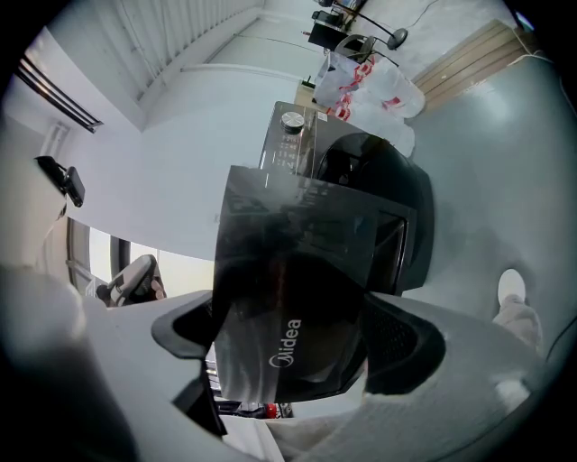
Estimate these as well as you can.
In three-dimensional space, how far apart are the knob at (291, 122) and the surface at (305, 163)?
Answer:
about 12.9 centimeters
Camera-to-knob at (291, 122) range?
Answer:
about 32.5 centimeters
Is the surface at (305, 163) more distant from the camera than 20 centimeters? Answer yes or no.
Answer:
yes
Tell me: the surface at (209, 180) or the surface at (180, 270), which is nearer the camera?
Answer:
the surface at (209, 180)
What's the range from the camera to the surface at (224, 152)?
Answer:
about 108.5 centimeters
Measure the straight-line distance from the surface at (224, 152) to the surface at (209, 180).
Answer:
about 28.9 centimeters
